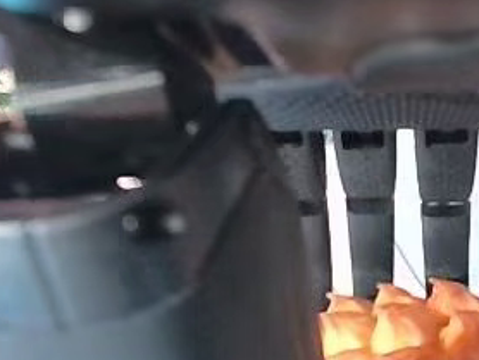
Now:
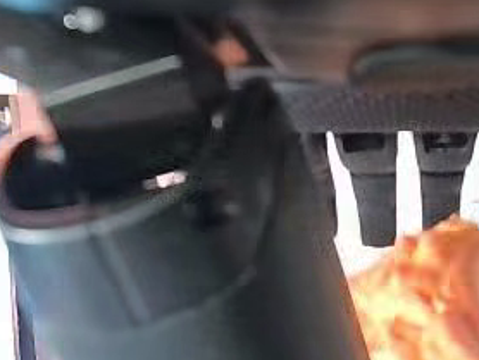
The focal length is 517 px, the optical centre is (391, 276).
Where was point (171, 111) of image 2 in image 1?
on the gripper
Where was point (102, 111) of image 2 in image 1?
on the gripper
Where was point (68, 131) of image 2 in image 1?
on the gripper
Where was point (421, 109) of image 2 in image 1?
on the gripper
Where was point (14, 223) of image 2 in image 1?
on the gripper
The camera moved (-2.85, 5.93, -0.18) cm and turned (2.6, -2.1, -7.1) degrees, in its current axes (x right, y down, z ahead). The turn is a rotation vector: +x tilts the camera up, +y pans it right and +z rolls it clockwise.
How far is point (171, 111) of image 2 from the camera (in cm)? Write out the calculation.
Match in image 1: it moves with the camera, so can't triangulate
Depth ≈ 5.1 cm
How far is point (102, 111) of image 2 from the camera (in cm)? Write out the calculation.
Match in image 1: it moves with the camera, so can't triangulate
Depth ≈ 5.0 cm
